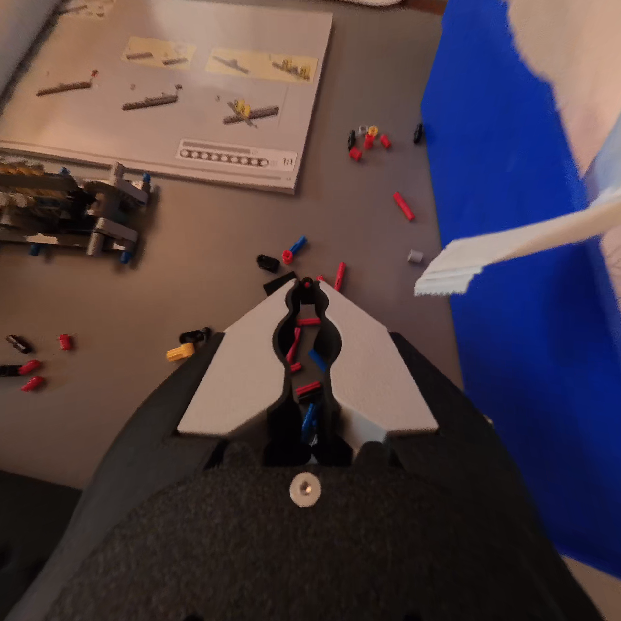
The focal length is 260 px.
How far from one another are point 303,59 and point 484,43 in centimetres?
17.1

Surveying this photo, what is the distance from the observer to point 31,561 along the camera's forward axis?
0.412 ft

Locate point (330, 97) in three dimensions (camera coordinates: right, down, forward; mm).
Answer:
(17, -183, 223)

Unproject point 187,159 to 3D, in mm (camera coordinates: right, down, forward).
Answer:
(-97, -119, 206)

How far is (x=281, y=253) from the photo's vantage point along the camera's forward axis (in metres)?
0.19

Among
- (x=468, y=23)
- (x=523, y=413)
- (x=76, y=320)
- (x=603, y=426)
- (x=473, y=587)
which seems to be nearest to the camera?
(x=473, y=587)

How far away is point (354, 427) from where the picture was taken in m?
0.07

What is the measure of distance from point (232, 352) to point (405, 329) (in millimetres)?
124

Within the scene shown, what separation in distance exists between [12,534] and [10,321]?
0.13m

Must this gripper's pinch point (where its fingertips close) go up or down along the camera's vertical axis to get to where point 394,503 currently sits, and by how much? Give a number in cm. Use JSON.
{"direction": "down", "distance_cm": 5.1}

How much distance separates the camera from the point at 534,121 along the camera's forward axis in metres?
0.09

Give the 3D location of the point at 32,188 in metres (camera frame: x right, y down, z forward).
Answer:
(-0.184, -0.081, 0.172)

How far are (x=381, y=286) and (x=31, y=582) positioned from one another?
0.24 m

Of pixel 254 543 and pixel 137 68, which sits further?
pixel 137 68

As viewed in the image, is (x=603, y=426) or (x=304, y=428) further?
(x=304, y=428)

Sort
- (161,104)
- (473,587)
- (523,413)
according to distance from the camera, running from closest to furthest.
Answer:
(473,587) < (523,413) < (161,104)

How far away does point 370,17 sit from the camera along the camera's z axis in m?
0.25

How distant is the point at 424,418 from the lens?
6.7 centimetres

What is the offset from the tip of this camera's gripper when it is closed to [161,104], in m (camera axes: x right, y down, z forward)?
(-0.125, -0.158, 0.067)

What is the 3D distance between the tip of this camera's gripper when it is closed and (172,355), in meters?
0.10

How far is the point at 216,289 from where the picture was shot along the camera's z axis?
182 millimetres

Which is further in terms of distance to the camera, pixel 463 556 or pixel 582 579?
pixel 582 579

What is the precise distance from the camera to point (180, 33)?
24.0 cm

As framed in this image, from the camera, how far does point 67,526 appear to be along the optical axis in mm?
133

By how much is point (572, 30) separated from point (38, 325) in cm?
29.1

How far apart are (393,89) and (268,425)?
28.3 cm

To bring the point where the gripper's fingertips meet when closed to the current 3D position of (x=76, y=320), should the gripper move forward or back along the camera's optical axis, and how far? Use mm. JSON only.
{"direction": "forward", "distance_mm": 24}
